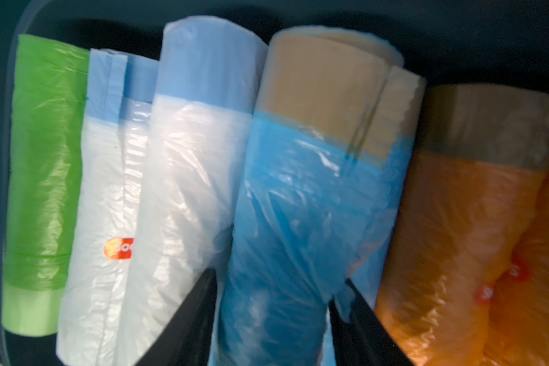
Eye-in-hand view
**how far should the hand go to the side and up or down to be in front of the roll near (213, 53)
Measure in millimetres. Roughly is fine.**
left 22, up 83

**how much further forward from fingertips to the roll near (213, 53)
Measure in millimetres. Roughly is fine.**
26

